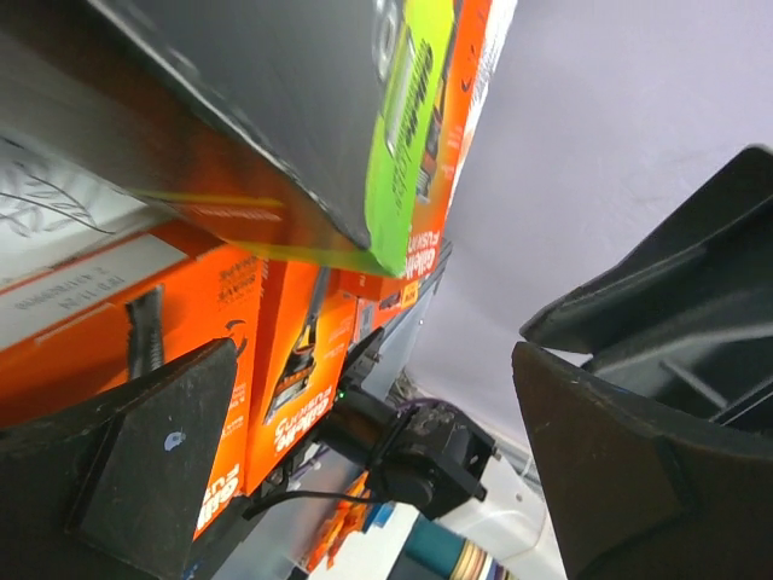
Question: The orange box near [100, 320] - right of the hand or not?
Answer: No.

